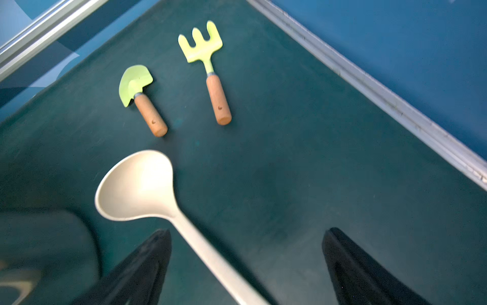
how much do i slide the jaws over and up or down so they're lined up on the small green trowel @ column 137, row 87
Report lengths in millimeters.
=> Roughly 206 millimeters left and 35 millimeters up.
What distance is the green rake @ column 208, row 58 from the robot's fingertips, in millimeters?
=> Around 305 millimeters to the green rake @ column 208, row 58.
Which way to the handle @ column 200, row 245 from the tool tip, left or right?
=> I'm going with left.
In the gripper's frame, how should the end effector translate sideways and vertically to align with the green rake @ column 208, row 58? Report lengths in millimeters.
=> Go 67 millimeters left and 80 millimeters up.
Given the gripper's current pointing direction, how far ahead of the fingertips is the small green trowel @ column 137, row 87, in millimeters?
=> Close to 273 millimeters.
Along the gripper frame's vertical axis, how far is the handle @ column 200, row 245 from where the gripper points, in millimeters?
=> 110 millimeters down.
